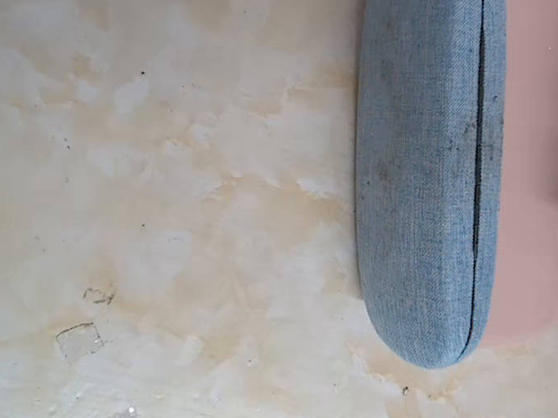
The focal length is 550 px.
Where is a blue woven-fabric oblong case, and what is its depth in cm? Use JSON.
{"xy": [433, 36], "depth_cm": 18.7}
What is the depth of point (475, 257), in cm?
19.0
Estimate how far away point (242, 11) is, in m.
0.205
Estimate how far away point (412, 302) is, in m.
0.192
